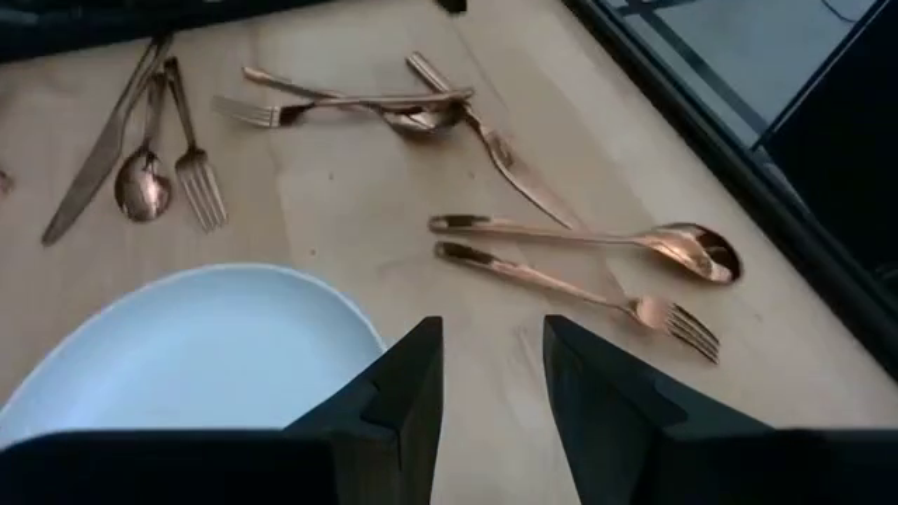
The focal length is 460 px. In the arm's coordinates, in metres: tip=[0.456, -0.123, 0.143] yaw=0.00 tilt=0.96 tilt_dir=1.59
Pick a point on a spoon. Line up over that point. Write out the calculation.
Spoon: at (674, 246)
Where the gripper would land: (479, 455)
Gap right in the picture ≈ 0.128 m
Gap up in the picture ≈ 0.122 m
Picture right, in the arm's axes = (cos(yaw), sin(yaw)) = (cos(0.00), sin(0.00)) = (1.000, 0.000)
Picture up, in the arm's axes = (-sin(yaw), cos(yaw)) = (0.000, 1.000)
Move = gap right · picture right + gap up · picture up = 0.128 · (1.000, 0.000) + 0.122 · (0.000, 1.000) = (0.128, 0.122) m
Goal = tip + move = (0.456, -0.123) + (0.128, 0.122) = (0.584, -0.001) m
Distance to move = √(0.128² + 0.122²) = 0.177 m
Lined up before moving (within 0.02 m)? 0.177 ≥ 0.02, so no
